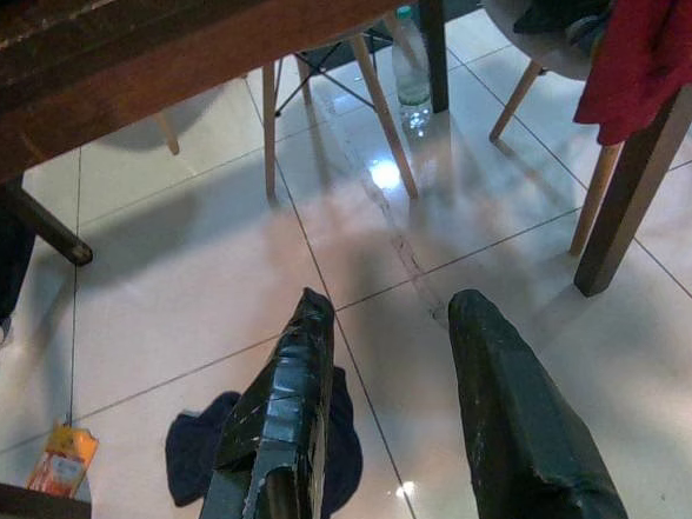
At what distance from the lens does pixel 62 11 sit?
24.2 cm

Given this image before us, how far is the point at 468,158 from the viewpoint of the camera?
1057mm

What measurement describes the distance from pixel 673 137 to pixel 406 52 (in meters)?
0.647

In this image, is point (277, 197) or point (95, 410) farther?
point (277, 197)

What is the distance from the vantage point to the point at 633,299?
2.673 feet

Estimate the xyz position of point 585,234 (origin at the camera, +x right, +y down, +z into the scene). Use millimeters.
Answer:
(418, -43, 841)

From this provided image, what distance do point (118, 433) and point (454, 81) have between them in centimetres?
109.1

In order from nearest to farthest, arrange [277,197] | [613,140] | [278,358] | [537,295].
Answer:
[278,358] → [613,140] → [537,295] → [277,197]

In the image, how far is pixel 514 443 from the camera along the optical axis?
0.065 meters

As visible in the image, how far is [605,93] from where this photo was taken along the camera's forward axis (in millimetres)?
395

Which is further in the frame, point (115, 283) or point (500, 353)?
point (115, 283)

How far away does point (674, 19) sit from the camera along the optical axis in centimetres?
34.6

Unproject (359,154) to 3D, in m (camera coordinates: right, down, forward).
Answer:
(0.031, -0.248, 1.144)

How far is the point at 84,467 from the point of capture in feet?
2.739

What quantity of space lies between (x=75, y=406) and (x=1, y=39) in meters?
0.849

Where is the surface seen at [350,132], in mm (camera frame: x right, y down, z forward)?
(10, -316, 1197)

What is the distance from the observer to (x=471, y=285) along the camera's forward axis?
888 millimetres

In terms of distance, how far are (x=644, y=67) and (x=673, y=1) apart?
0.050m

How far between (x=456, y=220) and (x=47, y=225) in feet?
2.853

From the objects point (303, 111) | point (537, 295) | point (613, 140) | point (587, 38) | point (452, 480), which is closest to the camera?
point (613, 140)

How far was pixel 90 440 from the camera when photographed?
85.0cm

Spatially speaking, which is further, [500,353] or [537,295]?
[537,295]

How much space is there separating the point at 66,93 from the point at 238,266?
76.6 centimetres
